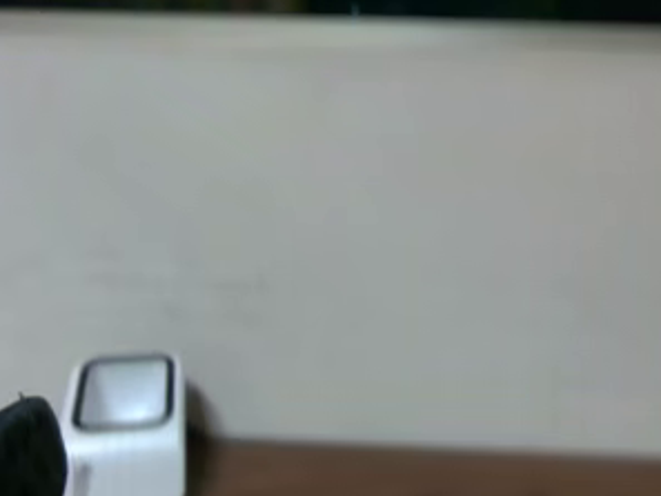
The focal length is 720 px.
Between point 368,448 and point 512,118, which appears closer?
point 512,118

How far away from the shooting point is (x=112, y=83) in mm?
616

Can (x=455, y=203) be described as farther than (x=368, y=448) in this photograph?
No

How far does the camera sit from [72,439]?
536mm

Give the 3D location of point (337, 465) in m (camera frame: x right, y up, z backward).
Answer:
(0.008, -0.182, -0.623)

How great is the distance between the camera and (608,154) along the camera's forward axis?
574 millimetres

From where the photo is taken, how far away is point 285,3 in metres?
0.61

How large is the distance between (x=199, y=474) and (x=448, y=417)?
215mm

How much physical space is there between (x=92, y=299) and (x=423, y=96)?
1.108 ft

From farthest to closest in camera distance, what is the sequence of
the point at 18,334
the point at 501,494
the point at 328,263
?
the point at 18,334, the point at 328,263, the point at 501,494

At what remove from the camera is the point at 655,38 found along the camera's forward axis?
54.9 cm

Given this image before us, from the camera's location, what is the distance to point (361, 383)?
25.46 inches

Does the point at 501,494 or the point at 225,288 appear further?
the point at 225,288

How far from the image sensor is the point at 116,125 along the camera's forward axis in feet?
2.05

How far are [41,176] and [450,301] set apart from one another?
36.6 centimetres

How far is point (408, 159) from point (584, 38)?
0.17 metres

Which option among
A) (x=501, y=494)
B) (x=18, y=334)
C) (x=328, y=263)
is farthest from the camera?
(x=18, y=334)

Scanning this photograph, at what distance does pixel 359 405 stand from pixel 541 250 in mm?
212

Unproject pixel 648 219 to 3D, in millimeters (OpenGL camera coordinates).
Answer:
(268, 24, -581)

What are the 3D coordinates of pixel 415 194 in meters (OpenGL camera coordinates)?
(0.072, 0.045, -0.603)

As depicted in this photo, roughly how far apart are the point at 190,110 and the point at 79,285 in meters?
0.18

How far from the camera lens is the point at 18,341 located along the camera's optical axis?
67.9 cm

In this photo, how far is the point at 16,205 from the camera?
25.63 inches
